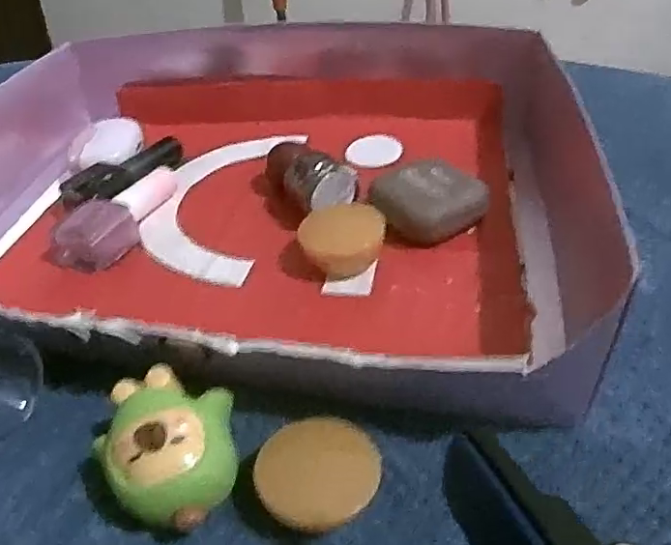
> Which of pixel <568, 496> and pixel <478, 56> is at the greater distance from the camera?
pixel <478, 56>
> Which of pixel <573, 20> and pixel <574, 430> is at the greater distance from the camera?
pixel <573, 20>
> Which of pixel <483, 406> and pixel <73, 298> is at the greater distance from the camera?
pixel <73, 298>
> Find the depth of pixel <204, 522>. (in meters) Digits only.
0.170
